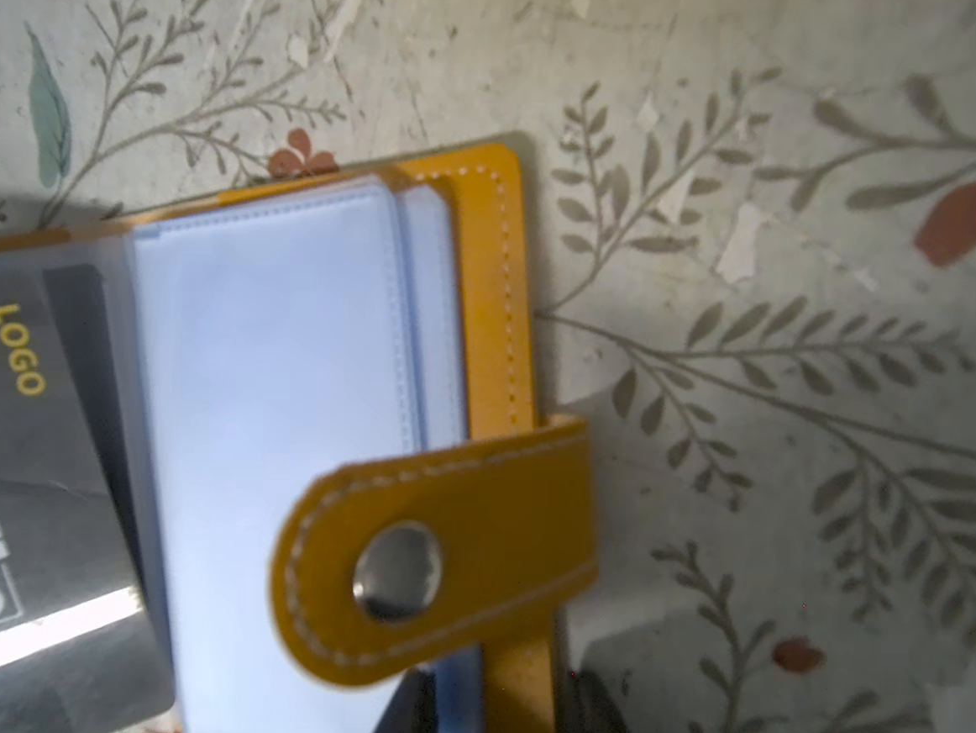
How far should I advance the hand so its fingertips are level with the mustard card holder seen at (492, 282)? Approx. 24mm.
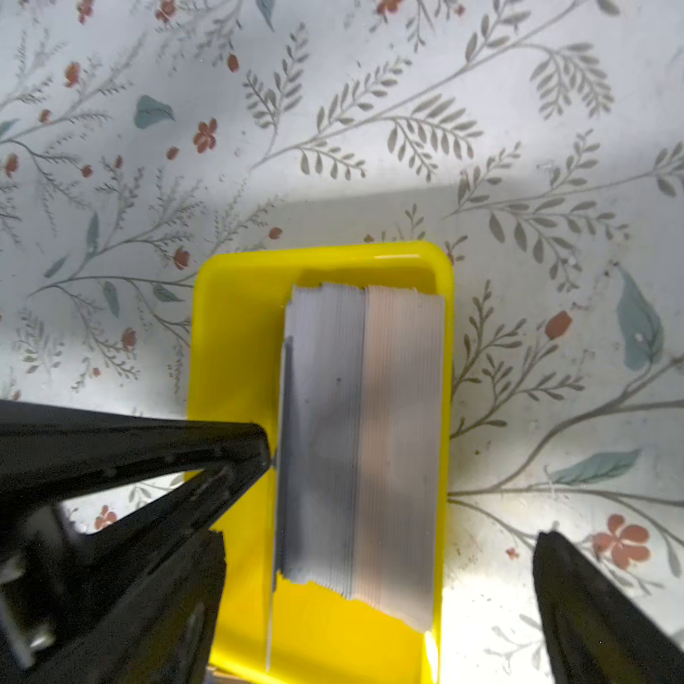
How far should I advance the hand so its fingertips are level with the credit cards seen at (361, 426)? Approx. 26mm.
